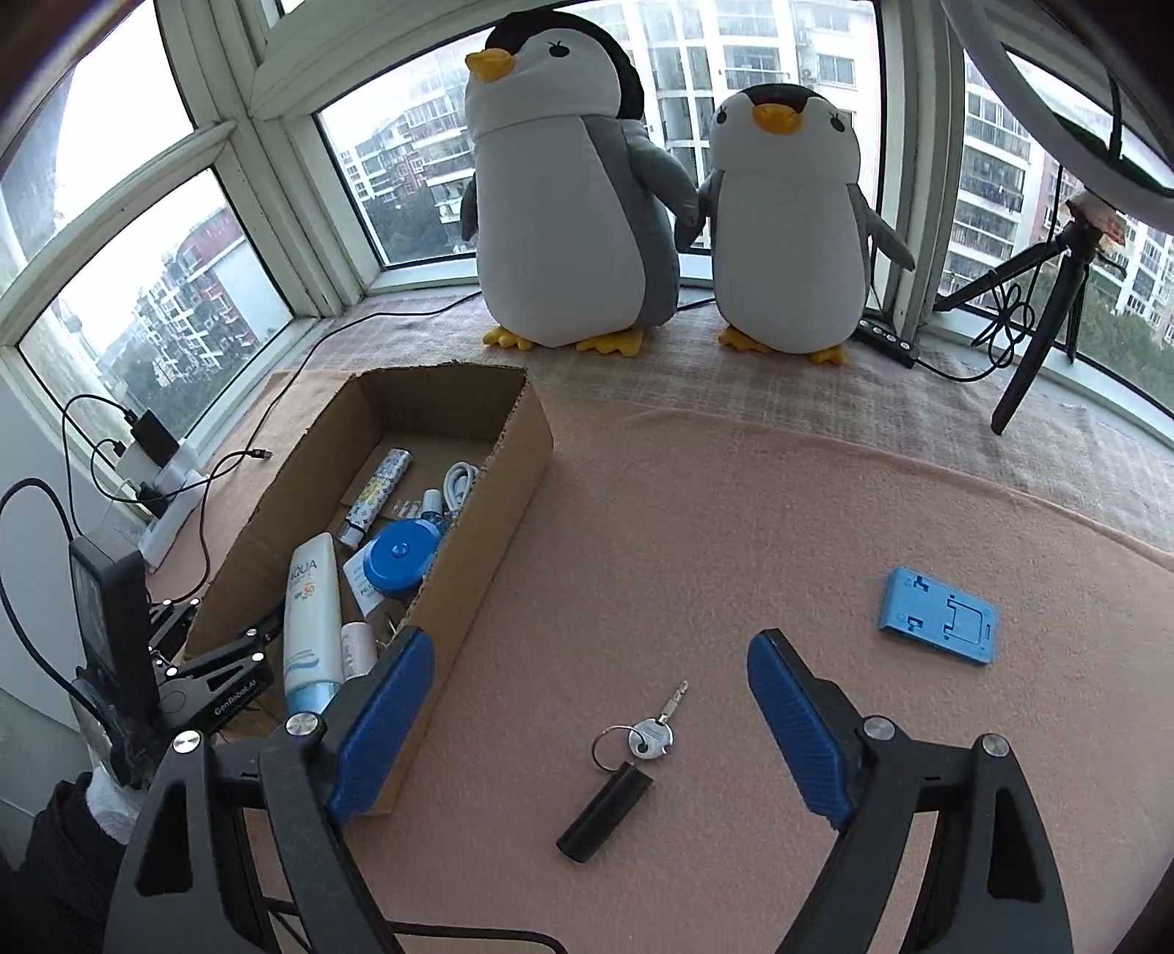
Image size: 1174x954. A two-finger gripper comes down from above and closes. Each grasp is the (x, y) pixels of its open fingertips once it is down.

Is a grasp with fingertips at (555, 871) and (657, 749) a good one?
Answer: Yes

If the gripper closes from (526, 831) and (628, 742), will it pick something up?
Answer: No

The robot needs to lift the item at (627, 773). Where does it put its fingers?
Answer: [[574, 790], [639, 837]]

